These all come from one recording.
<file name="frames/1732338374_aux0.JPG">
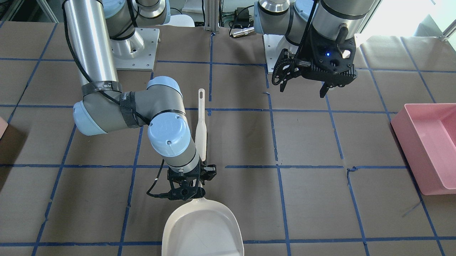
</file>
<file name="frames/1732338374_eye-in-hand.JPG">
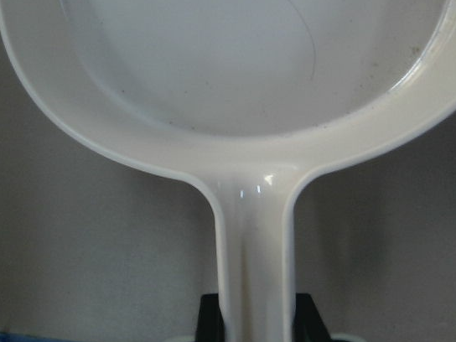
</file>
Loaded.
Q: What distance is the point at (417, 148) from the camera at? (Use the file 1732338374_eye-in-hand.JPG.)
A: 20.1 centimeters
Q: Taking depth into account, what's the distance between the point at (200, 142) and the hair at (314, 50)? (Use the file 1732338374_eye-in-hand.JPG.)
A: 7.1 centimeters
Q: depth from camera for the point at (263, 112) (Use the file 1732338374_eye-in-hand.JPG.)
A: 18.8 centimeters
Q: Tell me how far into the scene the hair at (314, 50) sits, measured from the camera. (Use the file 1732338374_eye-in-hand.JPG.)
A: 18.6 centimeters
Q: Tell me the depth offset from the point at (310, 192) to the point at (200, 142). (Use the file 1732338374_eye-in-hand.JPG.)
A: -3.0 centimeters
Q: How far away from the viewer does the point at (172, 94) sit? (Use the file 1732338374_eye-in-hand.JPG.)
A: 19.2 centimeters
